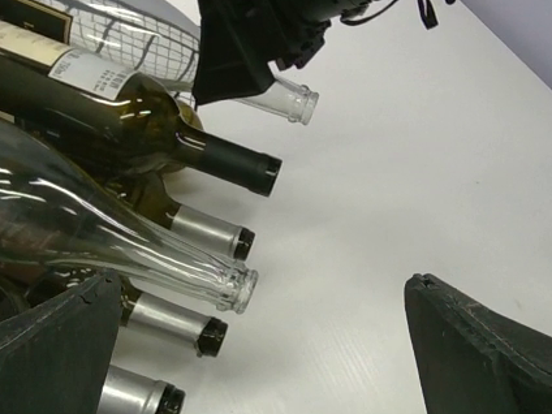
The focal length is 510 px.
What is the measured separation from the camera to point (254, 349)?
0.441m

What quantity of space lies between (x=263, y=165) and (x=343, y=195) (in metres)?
0.237

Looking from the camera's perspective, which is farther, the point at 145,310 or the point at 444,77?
the point at 444,77

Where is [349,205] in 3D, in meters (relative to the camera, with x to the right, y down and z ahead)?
(0.083, -0.002, 0.576)

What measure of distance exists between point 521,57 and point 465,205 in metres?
0.465

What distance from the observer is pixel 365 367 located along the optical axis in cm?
45.6

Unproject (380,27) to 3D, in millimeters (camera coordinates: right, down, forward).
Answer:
(173, -295, 844)

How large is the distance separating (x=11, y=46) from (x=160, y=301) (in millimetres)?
201

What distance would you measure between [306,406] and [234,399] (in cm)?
6.1

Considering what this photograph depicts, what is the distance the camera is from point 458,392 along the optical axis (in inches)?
4.09

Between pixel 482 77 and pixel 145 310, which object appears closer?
pixel 145 310

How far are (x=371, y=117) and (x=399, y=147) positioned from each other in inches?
2.32

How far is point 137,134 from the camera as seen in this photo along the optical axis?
0.344 meters

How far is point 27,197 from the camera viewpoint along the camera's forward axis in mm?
286

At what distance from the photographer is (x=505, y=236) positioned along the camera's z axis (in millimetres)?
608

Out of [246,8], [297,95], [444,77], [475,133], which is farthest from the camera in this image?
[444,77]

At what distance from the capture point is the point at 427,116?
722 mm

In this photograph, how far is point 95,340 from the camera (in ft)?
0.433

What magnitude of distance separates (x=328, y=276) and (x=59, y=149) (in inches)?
10.96

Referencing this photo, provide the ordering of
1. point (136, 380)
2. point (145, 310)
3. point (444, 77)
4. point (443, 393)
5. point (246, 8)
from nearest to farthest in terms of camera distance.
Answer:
point (443, 393), point (136, 380), point (246, 8), point (145, 310), point (444, 77)

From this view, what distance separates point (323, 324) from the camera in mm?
472

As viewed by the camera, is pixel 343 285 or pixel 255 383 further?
pixel 343 285

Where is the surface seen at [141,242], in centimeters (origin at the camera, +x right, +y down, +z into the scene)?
(-7.9, 2.1, 30.3)
